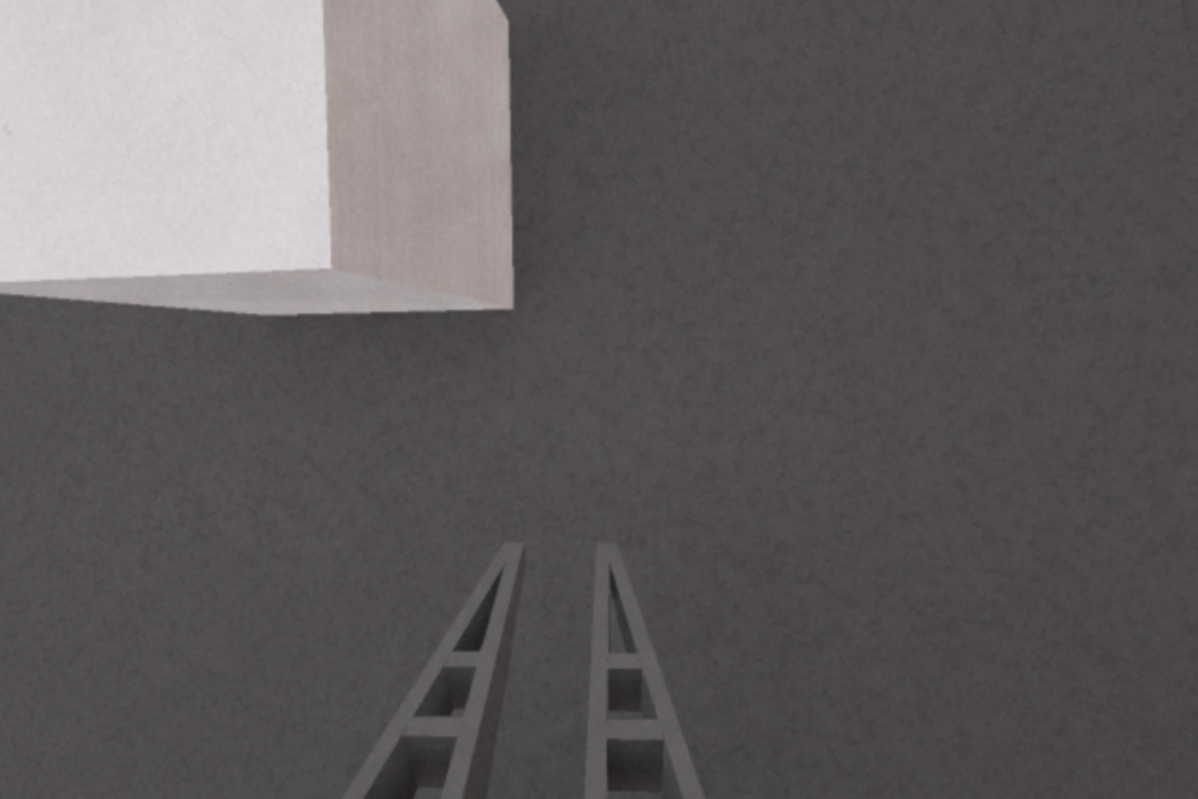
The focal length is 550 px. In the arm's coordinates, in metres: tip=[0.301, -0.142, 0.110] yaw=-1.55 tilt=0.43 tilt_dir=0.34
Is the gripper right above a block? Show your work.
Block: pixel (210, 89)
Where the gripper would land: (601, 492)
Offset right in the image: about -0.033 m
Offset up in the image: about 0.059 m
Image right, in the arm's axes = (cos(yaw), sin(yaw)) = (cos(-1.55), sin(-1.55)) = (0.021, -1.000)
Image up, in the arm's axes = (-sin(yaw), cos(yaw)) = (1.000, 0.021)
Move = offset right * image right + offset up * image up = -0.033 * (0.021, -1.000) + 0.059 * (1.000, 0.021) = (0.058, 0.034) m
New position = tip + move = (0.301, -0.142) + (0.058, 0.034) = (0.359, -0.108) m
Distance to move = sqrt(0.058^2 + 0.034^2) = 0.067 m
Lined up (within 0.02 m)? 0.067 >= 0.02, so no
